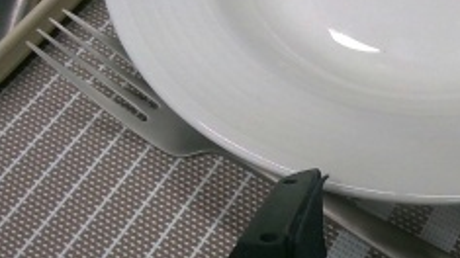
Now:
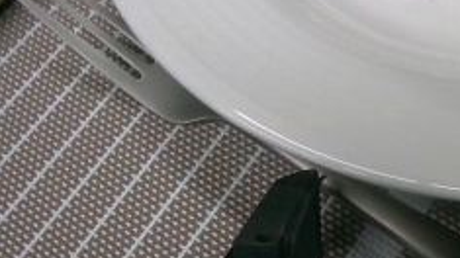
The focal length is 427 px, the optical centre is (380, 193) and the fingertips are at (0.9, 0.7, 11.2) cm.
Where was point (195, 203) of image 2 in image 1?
[196, 221]
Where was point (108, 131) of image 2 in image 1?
[119, 166]
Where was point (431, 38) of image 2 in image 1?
[386, 81]
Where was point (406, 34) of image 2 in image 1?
[365, 79]
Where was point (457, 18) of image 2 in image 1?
[405, 65]
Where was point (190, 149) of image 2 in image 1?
[191, 177]
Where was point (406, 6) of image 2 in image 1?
[363, 57]
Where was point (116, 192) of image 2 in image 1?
[128, 216]
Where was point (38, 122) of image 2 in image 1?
[57, 160]
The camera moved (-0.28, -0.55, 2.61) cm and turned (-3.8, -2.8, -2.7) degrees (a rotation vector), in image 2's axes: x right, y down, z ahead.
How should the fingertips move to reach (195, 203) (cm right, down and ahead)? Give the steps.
Match in image 1: (196, 221)
Lens distortion: small
With the camera's turn undone = (196, 221) rotated by (3.8, 2.8, 2.7) degrees = (220, 184)
Shift in x = 220 - 195 = 25 px
Pixels from centre = 220 - 380 = -160 px
Depth = (focal length * move right - pixels from centre * move ahead) / shift = (427 * (-0.28) - (-160) * 2.61) / 25 = (-119.56 - (-417.6)) / 25 = 298.04 / 25 = 11.9 cm
Right of the camera = (x - centre x) * depth / focal length = (195 - 380) * 11.9 / 427 = -5.2 cm
Down from the camera = (y - centre y) * depth / focal length = (203 - 193) * 11.9 / 427 = 0.3 cm
From the fingertips = (right, down, depth) - fingertips = (-5.2, 0.3, 11.9) - (0.9, 0.7, 11.2) = (-6.1, -0.4, 0.7) cm
Would the fingertips close on that exact spot? no
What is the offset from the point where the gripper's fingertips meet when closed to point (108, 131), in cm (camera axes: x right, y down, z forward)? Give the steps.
Match in image 1: (119, 166)
Lens distortion: small
With the camera's turn undone = (119, 166) rotated by (3.8, 2.8, 2.7) degrees = (147, 127)
Shift in x = 147 - 108 = 39 px
Pixels from centre = 147 - 380 = -233 px
Depth = (focal length * move right - pixels from centre * move ahead) / shift = (427 * (-0.28) - (-233) * 2.61) / 39 = (-119.56 - (-608.13)) / 39 = 488.57 / 39 = 12.5 cm
Right of the camera = (x - centre x) * depth / focal length = (108 - 380) * 12.5 / 427 = -8.0 cm
Down from the camera = (y - centre y) * depth / focal length = (131 - 193) * 12.5 / 427 = -1.8 cm
From the fingertips = (right, down, depth) - fingertips = (-8.0, -1.8, 12.5) - (0.9, 0.7, 11.2) = (-8.9, -2.5, 1.3) cm
Would the fingertips close on that exact spot? no
